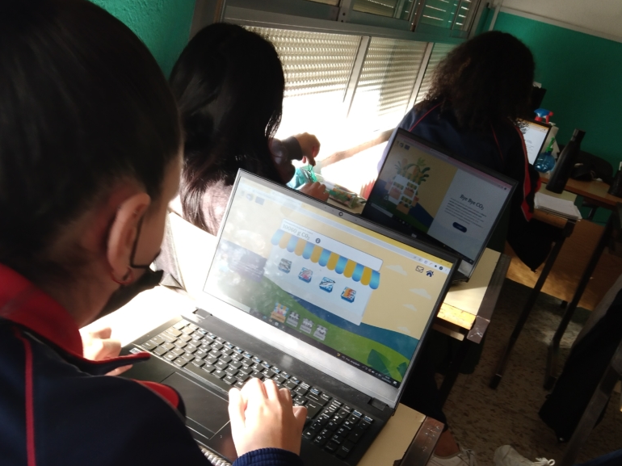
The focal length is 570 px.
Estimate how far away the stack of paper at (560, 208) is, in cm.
264.6
